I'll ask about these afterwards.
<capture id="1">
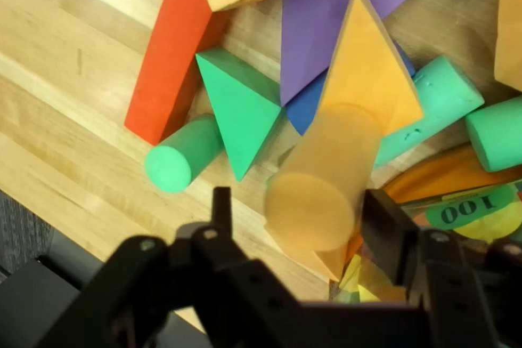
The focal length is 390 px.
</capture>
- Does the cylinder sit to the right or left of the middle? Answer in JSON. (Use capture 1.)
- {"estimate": "left"}
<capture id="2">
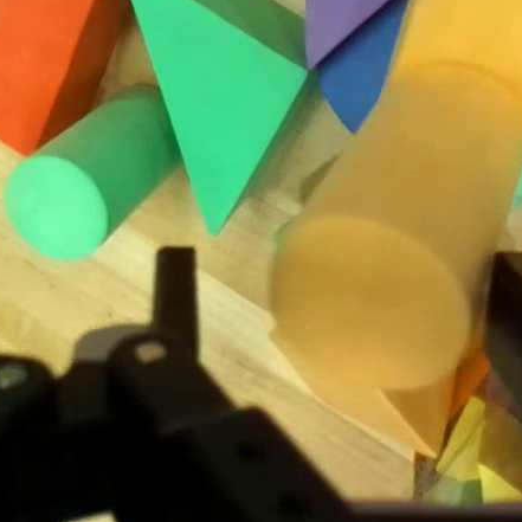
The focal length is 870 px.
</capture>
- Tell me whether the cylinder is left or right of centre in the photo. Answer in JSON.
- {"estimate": "left"}
